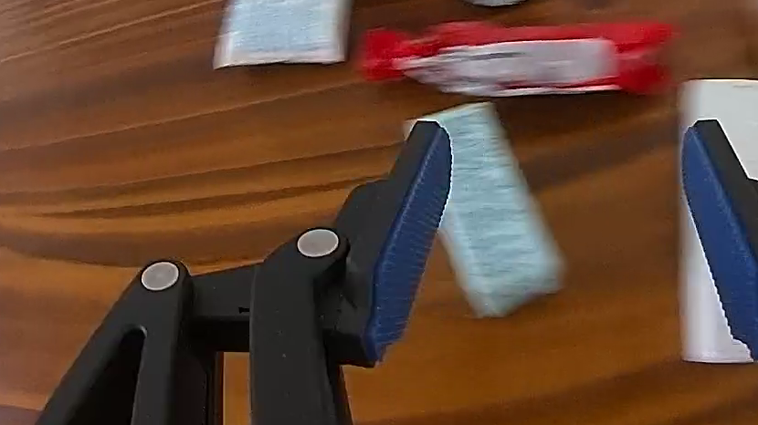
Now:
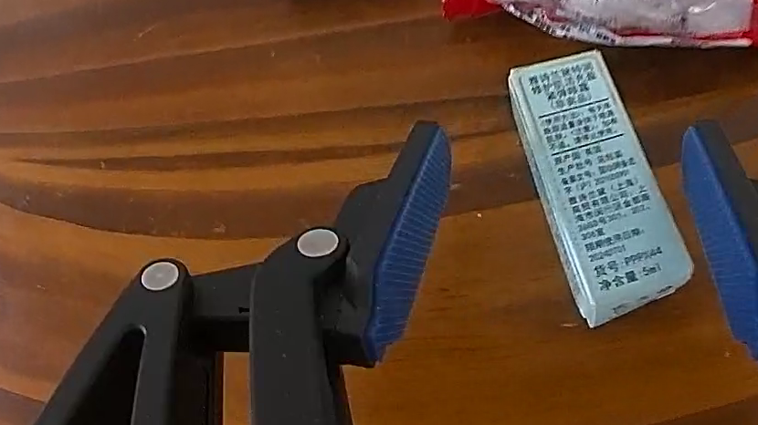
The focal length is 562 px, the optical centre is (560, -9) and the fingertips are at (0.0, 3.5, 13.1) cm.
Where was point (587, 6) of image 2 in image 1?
[477, 67]
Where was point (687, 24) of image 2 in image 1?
[560, 75]
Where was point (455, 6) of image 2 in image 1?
[372, 74]
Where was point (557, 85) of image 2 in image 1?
[457, 129]
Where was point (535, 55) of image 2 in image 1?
[439, 107]
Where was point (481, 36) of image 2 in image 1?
[396, 96]
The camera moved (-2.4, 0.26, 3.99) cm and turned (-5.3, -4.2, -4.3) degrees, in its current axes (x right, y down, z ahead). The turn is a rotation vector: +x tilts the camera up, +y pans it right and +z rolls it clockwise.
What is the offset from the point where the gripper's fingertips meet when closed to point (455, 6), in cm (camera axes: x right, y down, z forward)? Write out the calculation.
Same point in image 1: (372, 74)
Lens distortion: too large to triangulate
Estimated depth ≈ 17.3 cm
Right of the camera = (x - centre x) · depth / focal length = (455 - 560) · 17.3 / 562 = -3.2 cm
Down from the camera = (y - centre y) · depth / focal length = (6 - (-9)) · 17.3 / 562 = 0.5 cm
Offset = (right, down, depth) - fingertips = (-3.2, 0.5, 17.3) - (0.0, 3.5, 13.1) = (-3.2, -3.0, 4.2) cm
If I closed now, would that point be between the fingertips? no
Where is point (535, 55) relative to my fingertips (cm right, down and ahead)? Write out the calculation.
Same point in image 1: (439, 107)
Lens distortion: too large to triangulate
Estimated depth ≈ 17.3 cm
Right of the camera = (x - centre x) · depth / focal length = (535 - 560) · 17.3 / 562 = -0.8 cm
Down from the camera = (y - centre y) · depth / focal length = (55 - (-9)) · 17.3 / 562 = 2.0 cm
Offset = (right, down, depth) - fingertips = (-0.8, 2.0, 17.3) - (0.0, 3.5, 13.1) = (-0.8, -1.5, 4.2) cm
If I closed now, would that point be between the fingertips? no
